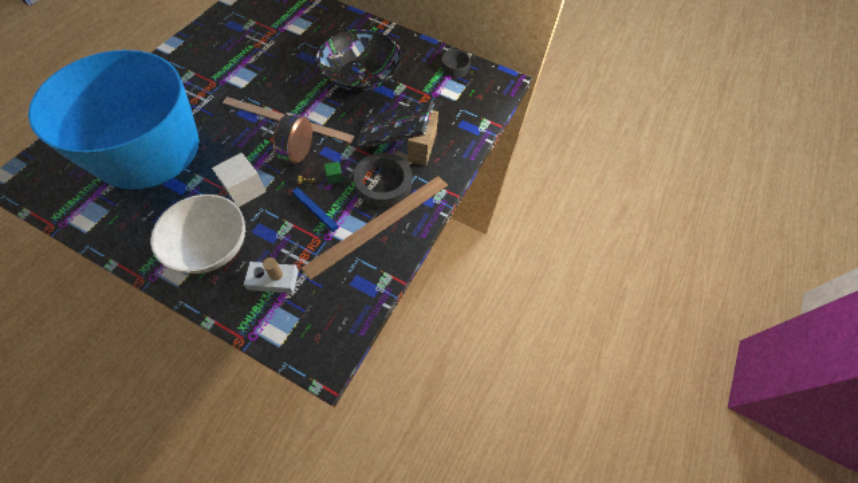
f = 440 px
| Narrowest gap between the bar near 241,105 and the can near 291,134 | 1.1 inches |
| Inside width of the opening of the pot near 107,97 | 8.6 inches |
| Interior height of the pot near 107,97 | 4.7 inches |
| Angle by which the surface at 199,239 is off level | 2 degrees |
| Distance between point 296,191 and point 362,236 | 5.8 inches |
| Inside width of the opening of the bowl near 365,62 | 6.5 inches |
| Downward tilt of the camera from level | 61 degrees |
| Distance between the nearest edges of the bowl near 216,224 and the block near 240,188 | 0.5 inches |
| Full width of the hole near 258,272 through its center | 0.8 inches |
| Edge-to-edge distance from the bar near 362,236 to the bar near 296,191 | 0.9 inches |
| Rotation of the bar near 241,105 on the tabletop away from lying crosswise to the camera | 19 degrees |
